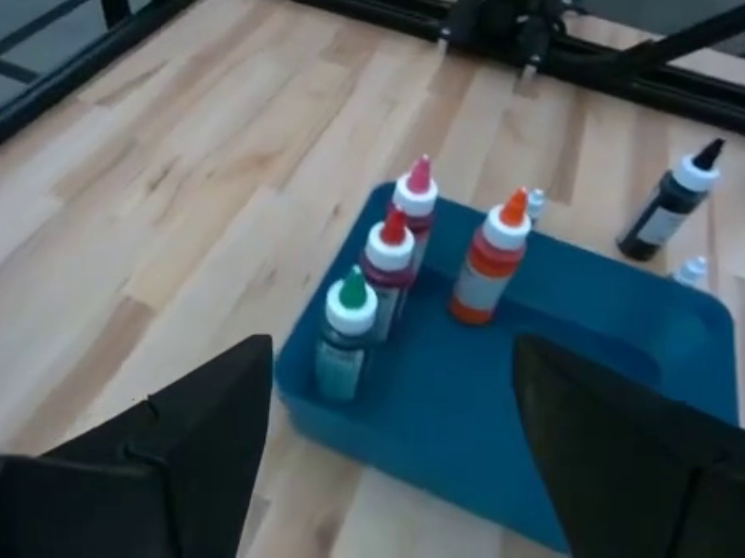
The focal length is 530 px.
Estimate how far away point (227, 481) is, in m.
0.080
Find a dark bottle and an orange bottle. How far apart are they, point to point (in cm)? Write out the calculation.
Dark bottle: at (670, 201), depth ≈ 41.1 cm
Orange bottle: at (491, 266), depth ≈ 34.8 cm
Gap across the image ≈ 16.6 cm
Depth gap = 41.1 − 34.8 = 6.3 cm
Total distance = √(gap across the image² + depth gap²) = √(16.6² + 6.3²) = 17.8 cm
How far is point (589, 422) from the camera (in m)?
0.077
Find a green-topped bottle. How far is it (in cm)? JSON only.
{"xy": [347, 337], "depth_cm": 29.3}
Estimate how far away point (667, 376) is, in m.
0.385
